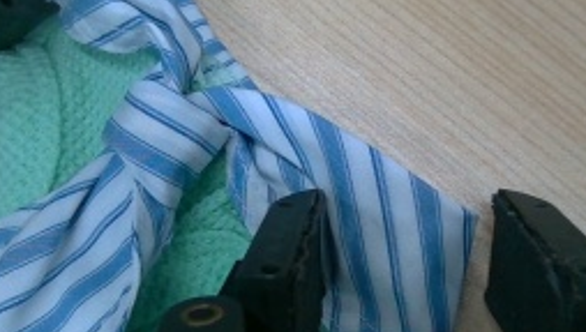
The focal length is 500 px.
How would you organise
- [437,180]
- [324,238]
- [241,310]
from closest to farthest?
[241,310] < [324,238] < [437,180]

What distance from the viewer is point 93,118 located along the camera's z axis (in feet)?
0.414

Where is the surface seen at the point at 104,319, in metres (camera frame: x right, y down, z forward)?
(-0.034, 0.028, 0.096)

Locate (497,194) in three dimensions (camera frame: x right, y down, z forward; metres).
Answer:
(0.039, 0.005, 0.091)

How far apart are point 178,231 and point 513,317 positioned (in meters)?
0.065

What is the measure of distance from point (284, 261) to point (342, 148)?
0.087 ft

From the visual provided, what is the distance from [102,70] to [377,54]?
0.066 metres

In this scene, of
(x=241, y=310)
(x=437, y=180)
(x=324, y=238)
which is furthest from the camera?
(x=437, y=180)

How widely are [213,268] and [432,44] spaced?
71mm

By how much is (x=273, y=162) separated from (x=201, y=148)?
15 millimetres

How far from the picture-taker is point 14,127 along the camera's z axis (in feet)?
0.418

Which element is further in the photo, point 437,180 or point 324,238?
point 437,180

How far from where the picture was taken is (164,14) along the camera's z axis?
0.407 ft

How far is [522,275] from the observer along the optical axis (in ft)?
0.246

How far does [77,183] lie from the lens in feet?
0.379

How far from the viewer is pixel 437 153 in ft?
0.364

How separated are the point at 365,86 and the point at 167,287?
0.062 m

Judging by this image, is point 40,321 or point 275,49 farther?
point 275,49

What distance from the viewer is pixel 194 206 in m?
0.106

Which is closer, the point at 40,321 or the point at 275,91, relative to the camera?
the point at 40,321

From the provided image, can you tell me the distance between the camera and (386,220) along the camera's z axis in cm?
8.7

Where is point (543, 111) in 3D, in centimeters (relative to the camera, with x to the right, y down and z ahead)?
(5.7, -1.2, 10.7)

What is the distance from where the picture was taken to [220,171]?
0.105 meters
